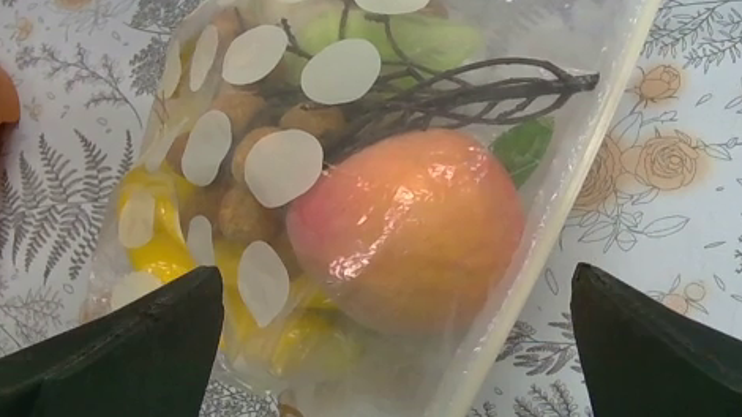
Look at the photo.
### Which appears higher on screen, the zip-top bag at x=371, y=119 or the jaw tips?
the zip-top bag at x=371, y=119

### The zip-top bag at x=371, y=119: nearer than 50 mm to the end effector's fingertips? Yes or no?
no

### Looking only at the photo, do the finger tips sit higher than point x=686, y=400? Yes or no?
yes

